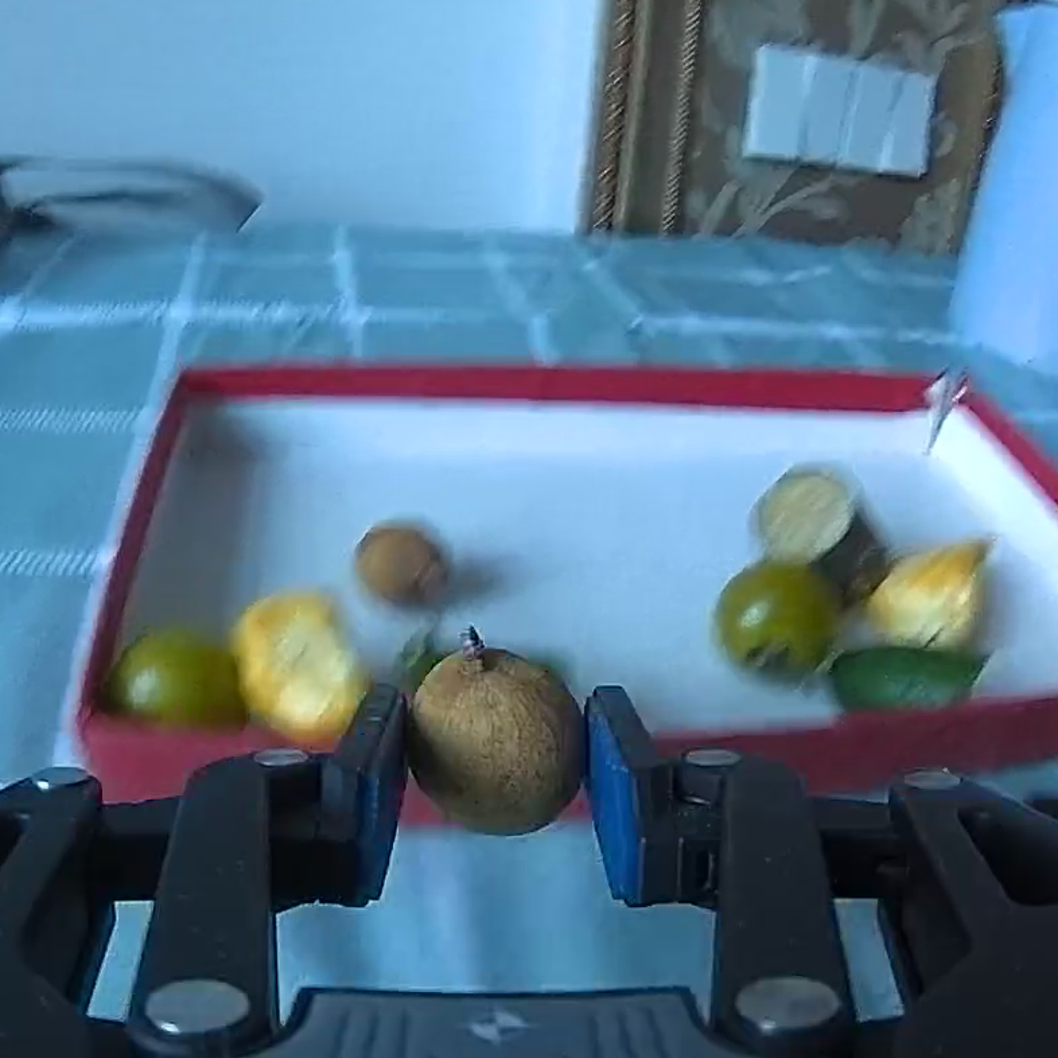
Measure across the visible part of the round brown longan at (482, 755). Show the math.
Physical size ~ 2.6 cm
Opposite edges: (437, 806), (554, 675)
Size in the image = sqrt((554 - 437)**2 + (806 - 675)**2) = 176 px
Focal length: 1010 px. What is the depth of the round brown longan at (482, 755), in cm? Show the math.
Depth = focal length * physical size / size in the image = 1010 * 2.6 / 176 = 14.9 cm
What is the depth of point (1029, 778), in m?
0.24
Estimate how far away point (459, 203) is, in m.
0.76
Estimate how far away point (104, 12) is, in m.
0.65
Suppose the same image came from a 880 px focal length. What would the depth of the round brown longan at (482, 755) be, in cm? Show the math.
Depth = focal length * physical size / size in the image = 880 * 2.6 / 176 = 13.0 cm
